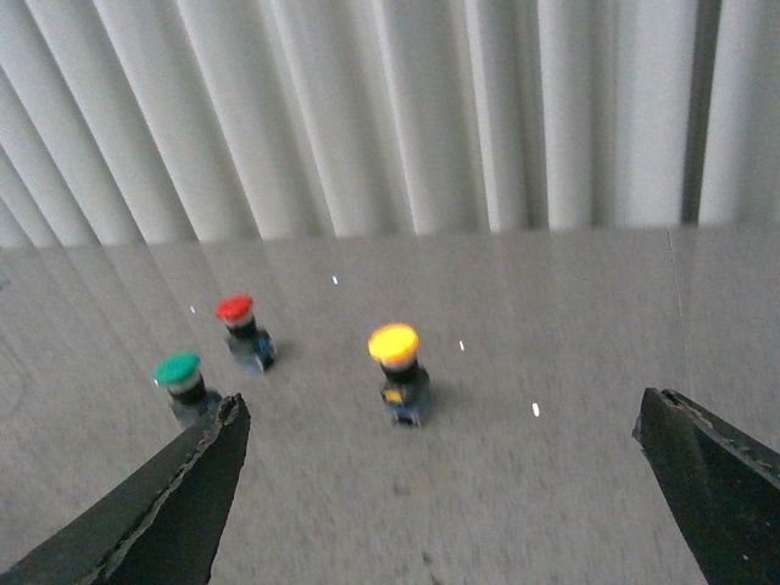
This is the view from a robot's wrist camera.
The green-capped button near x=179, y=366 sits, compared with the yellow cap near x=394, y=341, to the left in the photo.
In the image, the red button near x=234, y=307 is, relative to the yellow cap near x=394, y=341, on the left.
